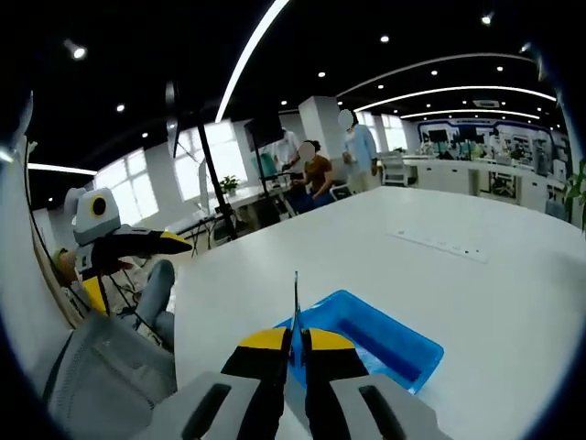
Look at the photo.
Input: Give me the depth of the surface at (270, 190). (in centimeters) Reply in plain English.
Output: The camera sees the surface at (270, 190) at a depth of 216.7 centimeters.
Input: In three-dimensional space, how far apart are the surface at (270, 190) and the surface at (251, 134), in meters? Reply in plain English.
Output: distance from the surface at (270, 190) to the surface at (251, 134) is roughly 0.683 meters
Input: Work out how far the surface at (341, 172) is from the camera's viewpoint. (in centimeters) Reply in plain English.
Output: Looking through the camera, the surface at (341, 172) is about 225.8 centimeters away.
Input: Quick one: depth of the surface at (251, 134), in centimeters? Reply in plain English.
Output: The z-distance from the camera to the surface at (251, 134) is 176.3 centimeters.
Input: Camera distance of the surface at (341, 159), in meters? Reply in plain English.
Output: Relative to the camera, the surface at (341, 159) sits at a depth of 2.219 meters.
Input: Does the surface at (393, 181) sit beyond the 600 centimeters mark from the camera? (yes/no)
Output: No.
